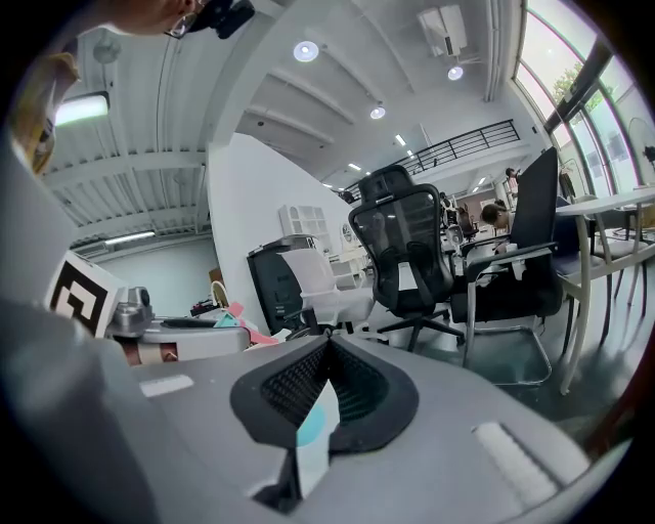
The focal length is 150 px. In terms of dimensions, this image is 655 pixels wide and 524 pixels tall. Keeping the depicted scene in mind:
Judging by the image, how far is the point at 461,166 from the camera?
3073 millimetres

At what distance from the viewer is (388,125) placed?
162.47 inches

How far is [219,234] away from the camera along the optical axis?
1.245 metres

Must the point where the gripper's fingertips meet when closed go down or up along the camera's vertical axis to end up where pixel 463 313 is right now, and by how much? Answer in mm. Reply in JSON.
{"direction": "down", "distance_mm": 159}

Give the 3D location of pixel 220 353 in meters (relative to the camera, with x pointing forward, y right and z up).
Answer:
(0.111, -0.099, -0.086)

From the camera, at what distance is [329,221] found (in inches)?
146.18

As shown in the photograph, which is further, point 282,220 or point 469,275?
point 282,220

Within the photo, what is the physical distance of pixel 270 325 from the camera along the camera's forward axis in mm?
1405

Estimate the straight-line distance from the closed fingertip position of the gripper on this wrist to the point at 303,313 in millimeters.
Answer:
376

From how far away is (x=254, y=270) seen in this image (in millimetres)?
1405

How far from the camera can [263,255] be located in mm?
1310

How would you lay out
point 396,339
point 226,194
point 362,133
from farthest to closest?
point 362,133 → point 226,194 → point 396,339

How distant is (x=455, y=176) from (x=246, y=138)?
528.8 cm

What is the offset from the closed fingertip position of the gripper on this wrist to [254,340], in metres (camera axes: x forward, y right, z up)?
(0.043, -0.076, -0.036)

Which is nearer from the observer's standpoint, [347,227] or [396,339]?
[396,339]

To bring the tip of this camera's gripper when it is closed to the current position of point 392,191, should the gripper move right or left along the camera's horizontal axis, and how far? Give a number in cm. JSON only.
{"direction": "right", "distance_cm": 31.2}

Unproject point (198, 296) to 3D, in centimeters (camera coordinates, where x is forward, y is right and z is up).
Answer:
(330.8, -347.3, -96.4)

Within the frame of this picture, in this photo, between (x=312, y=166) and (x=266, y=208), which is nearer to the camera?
(x=266, y=208)

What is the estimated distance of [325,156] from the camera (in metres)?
5.668

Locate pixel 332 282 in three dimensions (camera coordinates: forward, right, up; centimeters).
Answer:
(132.8, 2.2, -20.1)

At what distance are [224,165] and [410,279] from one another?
1972 mm

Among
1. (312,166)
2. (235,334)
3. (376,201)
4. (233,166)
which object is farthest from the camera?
(312,166)

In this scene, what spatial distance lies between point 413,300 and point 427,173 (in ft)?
15.174

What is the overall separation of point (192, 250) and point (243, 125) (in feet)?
13.221

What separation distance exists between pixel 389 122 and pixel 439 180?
8.855 feet

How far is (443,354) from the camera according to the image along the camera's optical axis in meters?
0.734

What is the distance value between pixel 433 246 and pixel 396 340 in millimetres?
739
